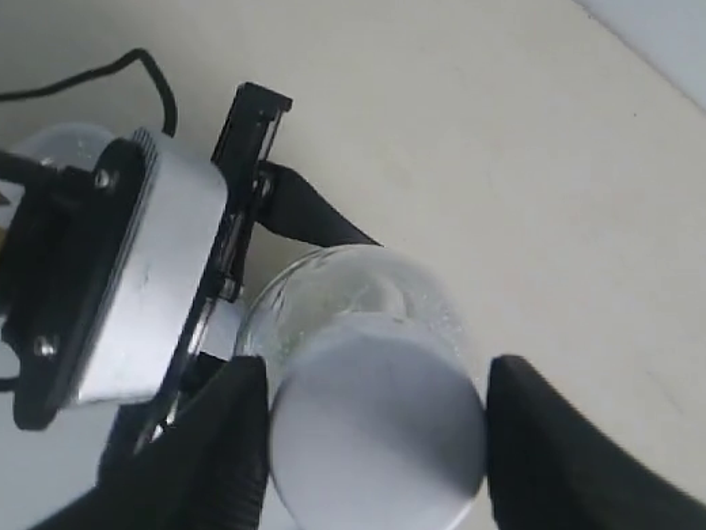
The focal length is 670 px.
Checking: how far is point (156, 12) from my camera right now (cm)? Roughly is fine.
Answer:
Somewhere near 36 cm.
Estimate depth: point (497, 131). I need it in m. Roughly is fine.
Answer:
Roughly 0.36 m.
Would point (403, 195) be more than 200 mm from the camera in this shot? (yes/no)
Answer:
Yes.
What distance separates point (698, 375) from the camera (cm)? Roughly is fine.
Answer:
Close to 35 cm.
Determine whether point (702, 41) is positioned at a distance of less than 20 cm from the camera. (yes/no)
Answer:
No.
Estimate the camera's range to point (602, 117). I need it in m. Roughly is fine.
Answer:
Roughly 0.37 m from the viewpoint.
